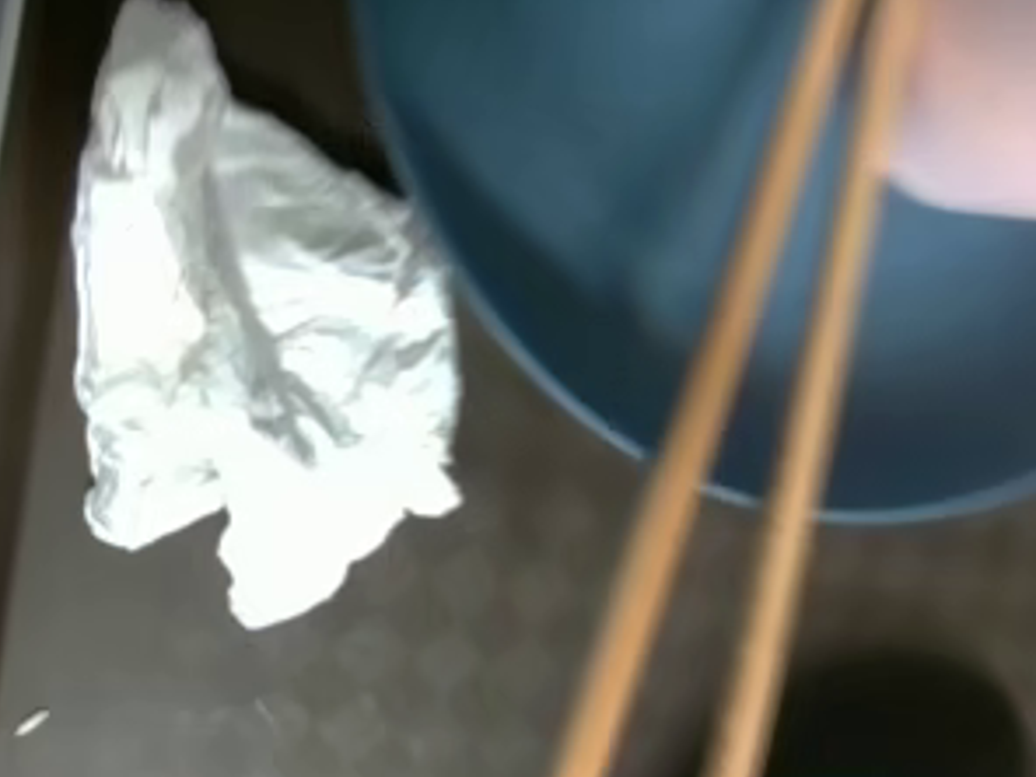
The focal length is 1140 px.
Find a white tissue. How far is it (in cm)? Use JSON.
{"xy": [264, 365], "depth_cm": 19.6}
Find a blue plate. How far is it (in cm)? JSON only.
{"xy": [575, 82], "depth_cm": 22.6}
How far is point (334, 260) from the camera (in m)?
0.20
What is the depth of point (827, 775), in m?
0.27
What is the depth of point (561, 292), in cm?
22.0
